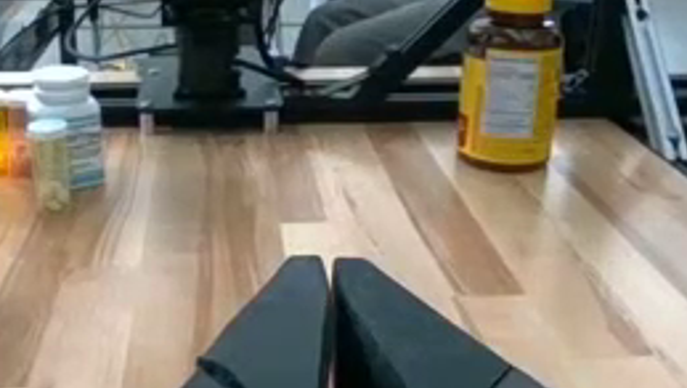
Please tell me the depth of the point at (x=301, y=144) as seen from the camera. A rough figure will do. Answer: about 71 centimetres
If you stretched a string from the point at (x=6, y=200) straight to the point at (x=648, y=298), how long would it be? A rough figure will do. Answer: about 42 centimetres
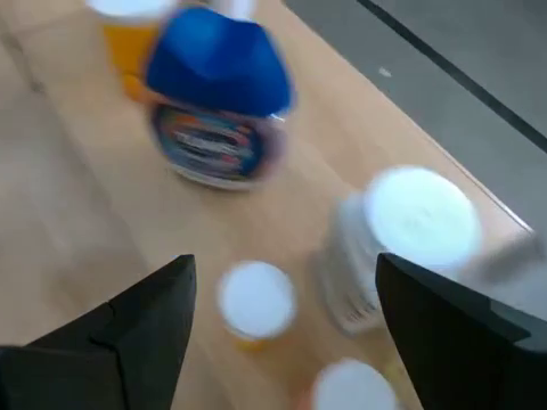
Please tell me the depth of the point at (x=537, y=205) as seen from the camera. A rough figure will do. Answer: about 118 centimetres
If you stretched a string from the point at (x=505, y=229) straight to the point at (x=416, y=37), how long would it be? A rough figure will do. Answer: about 155 centimetres
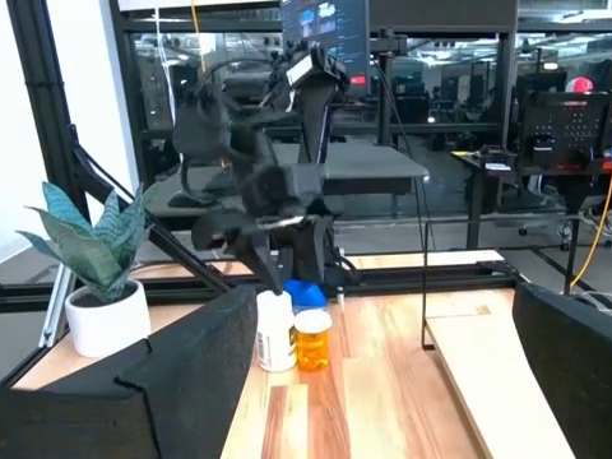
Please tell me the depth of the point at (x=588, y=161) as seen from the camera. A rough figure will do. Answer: about 210 centimetres
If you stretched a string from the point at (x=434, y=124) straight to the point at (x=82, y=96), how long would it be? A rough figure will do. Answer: about 268 centimetres
